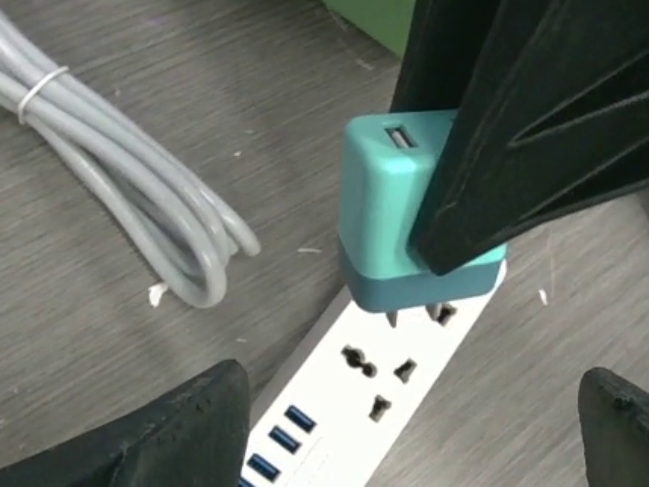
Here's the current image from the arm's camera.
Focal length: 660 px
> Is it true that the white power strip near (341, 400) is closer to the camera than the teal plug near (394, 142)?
No
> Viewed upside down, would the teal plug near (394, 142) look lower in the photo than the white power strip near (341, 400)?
Yes
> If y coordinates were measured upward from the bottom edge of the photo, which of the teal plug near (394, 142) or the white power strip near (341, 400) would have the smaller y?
The white power strip
